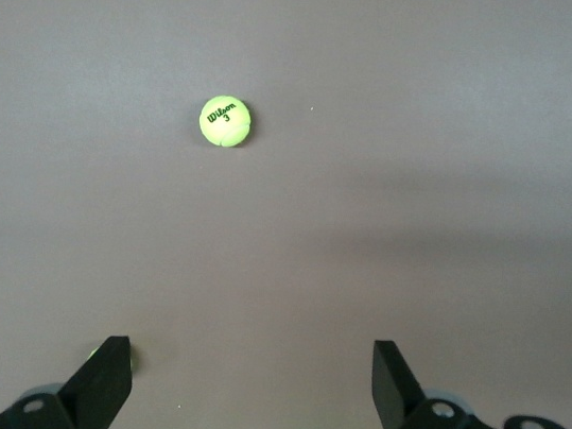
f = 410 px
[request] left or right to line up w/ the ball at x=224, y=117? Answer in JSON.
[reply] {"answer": "left"}
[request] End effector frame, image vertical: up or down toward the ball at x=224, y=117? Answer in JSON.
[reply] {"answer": "up"}
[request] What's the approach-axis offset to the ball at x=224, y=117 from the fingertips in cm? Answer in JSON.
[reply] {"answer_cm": 39.1}
